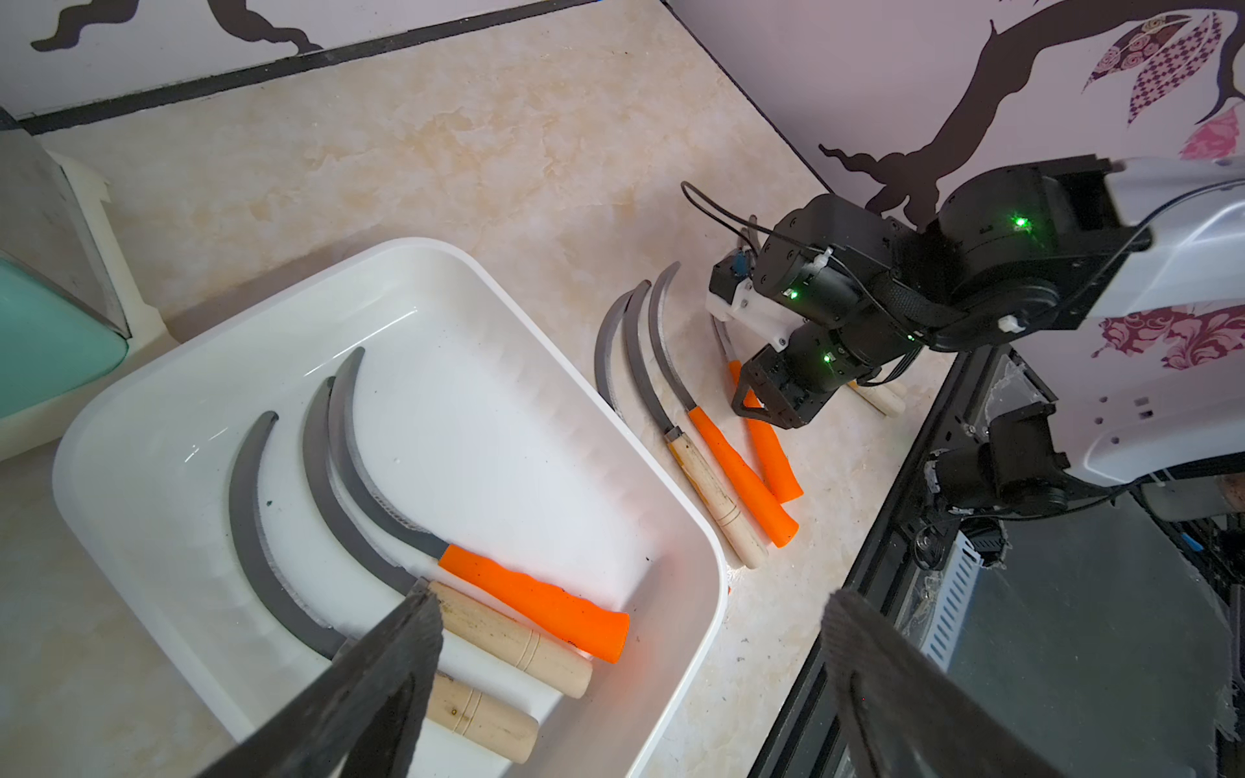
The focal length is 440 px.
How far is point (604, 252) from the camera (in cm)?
47.1
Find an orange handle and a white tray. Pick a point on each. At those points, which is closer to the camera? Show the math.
Orange handle: at (585, 625), depth ≈ 31.7 cm
White tray: at (499, 452), depth ≈ 35.7 cm
Compare the depths: 31.7 < 35.7
Answer: orange handle
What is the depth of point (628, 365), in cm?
43.1
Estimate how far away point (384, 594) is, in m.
0.298
